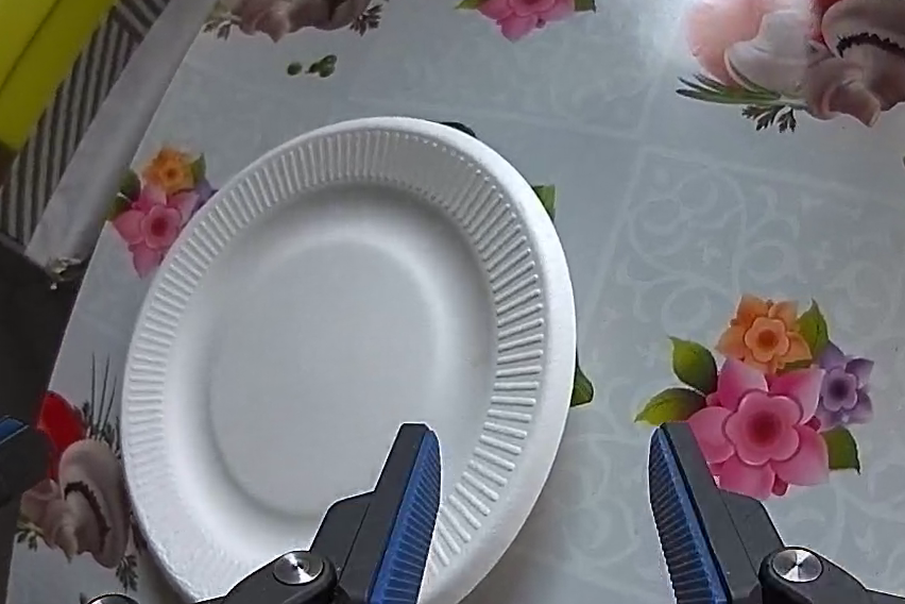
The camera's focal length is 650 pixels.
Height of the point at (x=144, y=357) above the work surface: 1.6 centimetres
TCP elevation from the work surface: 4.4 centimetres
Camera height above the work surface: 17.1 centimetres
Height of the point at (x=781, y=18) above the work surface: 0.0 centimetres
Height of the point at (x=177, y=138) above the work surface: 1.9 centimetres
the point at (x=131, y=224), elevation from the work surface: 1.7 centimetres
